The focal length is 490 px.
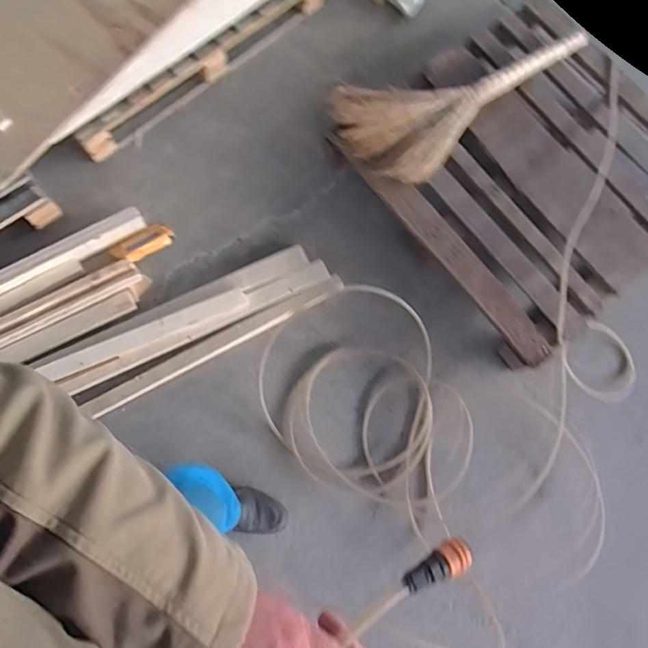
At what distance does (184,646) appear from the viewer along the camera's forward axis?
28.6cm

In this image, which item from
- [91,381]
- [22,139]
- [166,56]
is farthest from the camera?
[166,56]

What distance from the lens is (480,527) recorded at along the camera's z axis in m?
1.195

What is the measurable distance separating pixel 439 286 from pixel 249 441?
0.684m

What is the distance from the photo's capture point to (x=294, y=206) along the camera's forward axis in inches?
59.07

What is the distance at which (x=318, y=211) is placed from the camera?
4.894 ft

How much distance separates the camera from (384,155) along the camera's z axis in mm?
1389

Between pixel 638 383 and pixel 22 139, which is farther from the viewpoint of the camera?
pixel 638 383

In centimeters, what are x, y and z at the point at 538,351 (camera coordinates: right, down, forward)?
(55.9, 7.2, 126.9)

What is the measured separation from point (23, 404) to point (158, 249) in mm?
1184

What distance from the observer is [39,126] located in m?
1.054

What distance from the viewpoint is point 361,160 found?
1393 mm

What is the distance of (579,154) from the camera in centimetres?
140.9

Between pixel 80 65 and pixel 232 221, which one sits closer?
pixel 80 65

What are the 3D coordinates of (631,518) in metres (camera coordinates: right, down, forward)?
(0.794, 0.502, 1.261)

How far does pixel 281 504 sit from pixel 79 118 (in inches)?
47.32

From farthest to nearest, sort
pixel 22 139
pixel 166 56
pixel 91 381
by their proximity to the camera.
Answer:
1. pixel 166 56
2. pixel 91 381
3. pixel 22 139

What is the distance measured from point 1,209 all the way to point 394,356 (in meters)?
1.142

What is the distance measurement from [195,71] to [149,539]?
1.573 m

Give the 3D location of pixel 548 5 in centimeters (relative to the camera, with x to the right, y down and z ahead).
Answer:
(72.5, -103.0, 157.6)

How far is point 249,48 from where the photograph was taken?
1582 millimetres

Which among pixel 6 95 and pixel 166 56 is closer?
pixel 6 95

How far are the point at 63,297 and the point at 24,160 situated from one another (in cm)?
40.4
